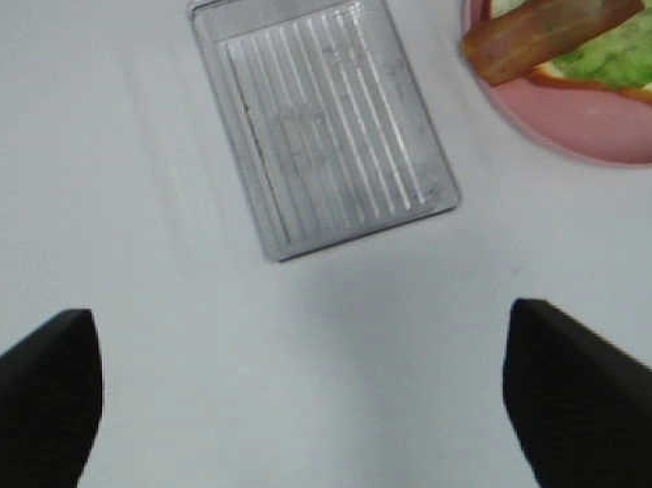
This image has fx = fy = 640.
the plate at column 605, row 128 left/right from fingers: 0.218 m to the right
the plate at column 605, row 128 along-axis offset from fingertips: 0.330 m
